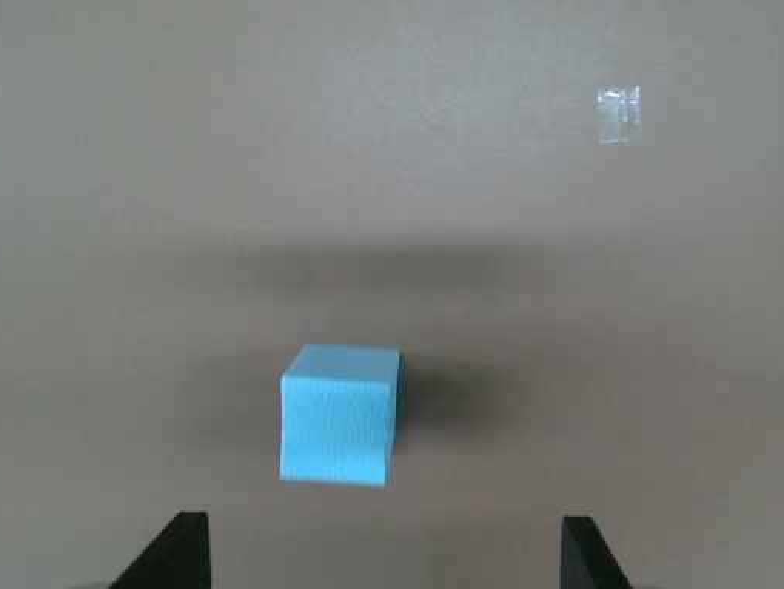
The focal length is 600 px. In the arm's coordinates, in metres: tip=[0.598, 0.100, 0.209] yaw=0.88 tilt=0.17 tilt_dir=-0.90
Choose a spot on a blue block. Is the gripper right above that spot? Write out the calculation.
Blue block: pixel (336, 387)
Where the gripper would land: (420, 315)
Offset right in the picture ≈ -0.043 m
Offset up in the picture ≈ -0.023 m
Picture right, in the arm's axes = (cos(yaw), sin(yaw)) = (cos(0.88), sin(0.88)) = (0.637, 0.771)
Picture up, in the arm's axes = (-sin(yaw), cos(yaw)) = (-0.771, 0.637)
Move = offset right * picture right + offset up * picture up = -0.043 * (0.637, 0.771) + (-0.023) * (-0.771, 0.637) = (-0.010, -0.048) m
Target = tip + move = (0.598, 0.100) + (-0.010, -0.048) = (0.588, 0.052) m
Distance to move = sqrt((-0.010)^2 + (-0.048)^2) = 0.049 m
Lined up (within 0.02 m)? 0.049 >= 0.02, so no
